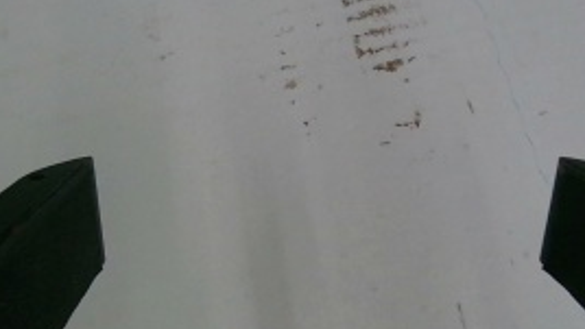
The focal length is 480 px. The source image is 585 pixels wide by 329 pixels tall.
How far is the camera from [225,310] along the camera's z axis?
216 mm

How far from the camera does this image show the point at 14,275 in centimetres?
6.6

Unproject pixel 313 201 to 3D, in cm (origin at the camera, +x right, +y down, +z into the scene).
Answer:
(1.0, 1.8, 23.3)

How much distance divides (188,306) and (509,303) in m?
0.15

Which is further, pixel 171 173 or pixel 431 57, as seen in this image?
pixel 431 57

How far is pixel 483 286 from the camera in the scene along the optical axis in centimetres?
22.8

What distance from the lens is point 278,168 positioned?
23.6 centimetres

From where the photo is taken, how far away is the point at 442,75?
0.843ft

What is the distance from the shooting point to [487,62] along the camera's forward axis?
0.26 meters

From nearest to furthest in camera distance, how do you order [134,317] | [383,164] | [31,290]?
1. [31,290]
2. [134,317]
3. [383,164]

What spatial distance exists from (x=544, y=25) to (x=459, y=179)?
110mm

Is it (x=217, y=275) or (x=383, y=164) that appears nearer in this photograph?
(x=217, y=275)

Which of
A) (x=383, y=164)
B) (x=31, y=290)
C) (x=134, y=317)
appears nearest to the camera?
(x=31, y=290)

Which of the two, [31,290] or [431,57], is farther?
[431,57]

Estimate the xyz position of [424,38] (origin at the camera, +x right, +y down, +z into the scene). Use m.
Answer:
(0.073, -0.070, 0.262)

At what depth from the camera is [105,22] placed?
251 mm

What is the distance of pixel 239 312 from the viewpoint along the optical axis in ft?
0.71

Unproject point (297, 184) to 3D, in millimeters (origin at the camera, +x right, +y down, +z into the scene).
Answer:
(3, 9, 235)

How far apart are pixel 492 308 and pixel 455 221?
0.141 feet

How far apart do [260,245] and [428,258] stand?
8.0cm

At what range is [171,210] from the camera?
0.23 metres

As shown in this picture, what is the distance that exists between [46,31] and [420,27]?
203mm

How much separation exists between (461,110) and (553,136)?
0.05 meters
